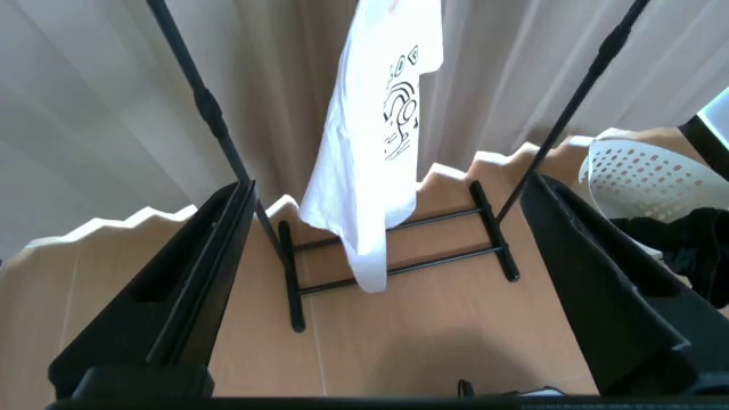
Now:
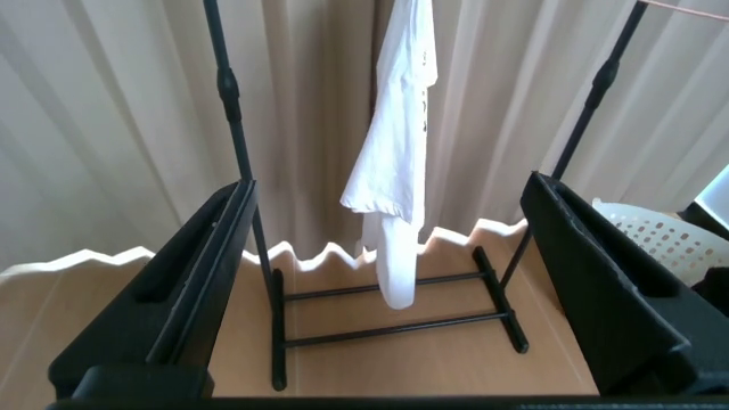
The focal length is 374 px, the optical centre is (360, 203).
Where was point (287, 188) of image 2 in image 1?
[282, 151]
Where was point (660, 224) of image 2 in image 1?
[654, 157]
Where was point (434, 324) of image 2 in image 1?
[434, 262]
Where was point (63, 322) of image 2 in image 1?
[95, 288]
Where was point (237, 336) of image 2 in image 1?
[255, 287]
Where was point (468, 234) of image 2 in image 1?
[466, 169]
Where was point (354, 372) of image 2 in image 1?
[364, 312]
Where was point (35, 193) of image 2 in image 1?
[33, 181]
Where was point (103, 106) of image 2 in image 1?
[76, 99]
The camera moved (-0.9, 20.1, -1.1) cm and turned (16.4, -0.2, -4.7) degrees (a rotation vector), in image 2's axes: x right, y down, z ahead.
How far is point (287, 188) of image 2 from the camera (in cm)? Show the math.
In image 1: (282, 151)
Lens distortion: small
With the camera's turn undone = (282, 151) rotated by (-16.4, 0.2, 4.7) degrees = (284, 252)
Disparity in y = 252 - 188 = 64 px
Pixels from centre = 252 - 203 = 49 px
Depth = (focal length * move down - pixels from centre * move ahead) / disparity = (374 * 20.1 - 49 * (-1.1)) / 64 = (7517.4 - (-53.9)) / 64 = 7571.3 / 64 = 118.3 cm
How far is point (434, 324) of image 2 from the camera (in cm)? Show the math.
In image 1: (434, 262)
Lens distortion: small
With the camera's turn undone = (434, 262) rotated by (-16.4, 0.2, 4.7) degrees = (432, 387)
Disparity in y = 387 - 324 = 63 px
Pixels from centre = 387 - 203 = 184 px
Depth = (focal length * move down - pixels from centre * move ahead) / disparity = (374 * 20.1 - 184 * (-1.1)) / 63 = (7517.4 - (-202.4)) / 63 = 7719.8 / 63 = 122.5 cm
